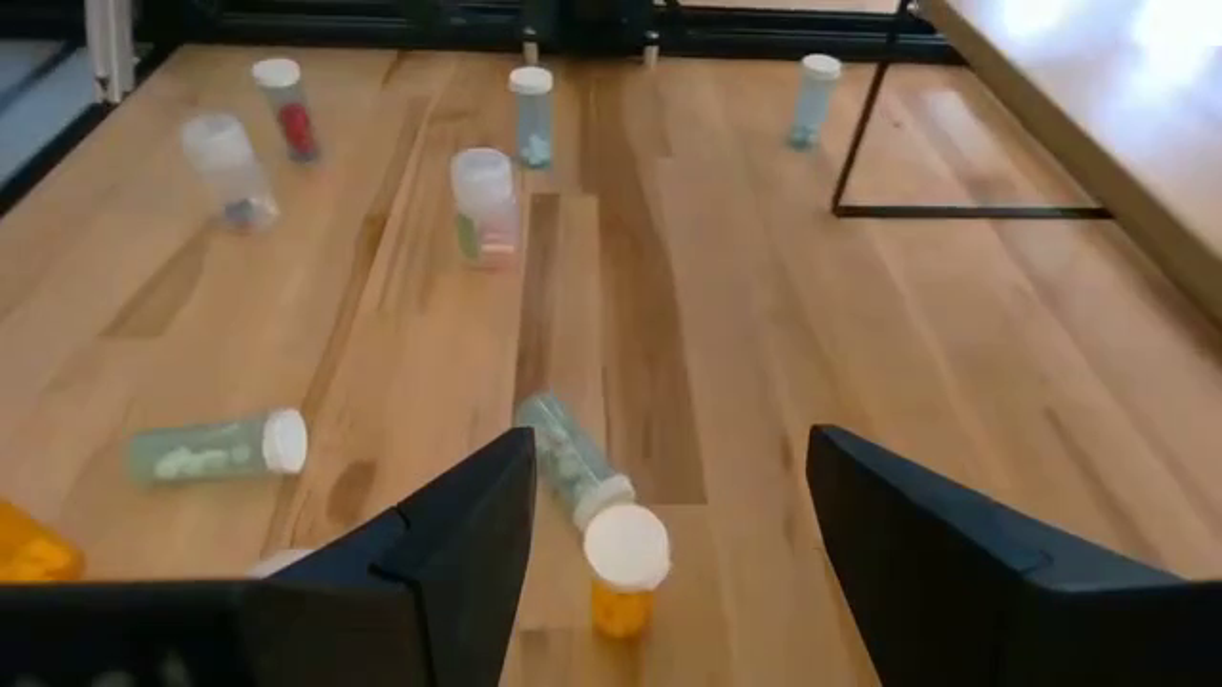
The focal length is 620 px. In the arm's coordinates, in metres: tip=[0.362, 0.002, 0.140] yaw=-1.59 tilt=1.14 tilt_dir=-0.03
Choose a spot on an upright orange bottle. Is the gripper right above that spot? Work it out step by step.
Upright orange bottle: pixel (621, 569)
Where the gripper would land: below the image
Offset right in the image ≈ -0.008 m
Offset up in the image ≈ 0.018 m
Image right, in the arm's axes = (cos(yaw), sin(yaw)) = (cos(-1.59), sin(-1.59)) = (-0.019, -1.000)
Image up, in the arm's axes = (-sin(yaw), cos(yaw)) = (1.000, -0.019)
Move = offset right * image right + offset up * image up = -0.008 * (-0.019, -1.000) + 0.018 * (1.000, -0.019) = (0.018, 0.008) m
New position = tip + move = (0.362, 0.002) + (0.018, 0.008) = (0.380, 0.010) m
Distance to move = sqrt(0.018^2 + 0.008^2) = 0.01970 m
Lined up (within 0.02 m)? 0.01970 < 0.02, so yes
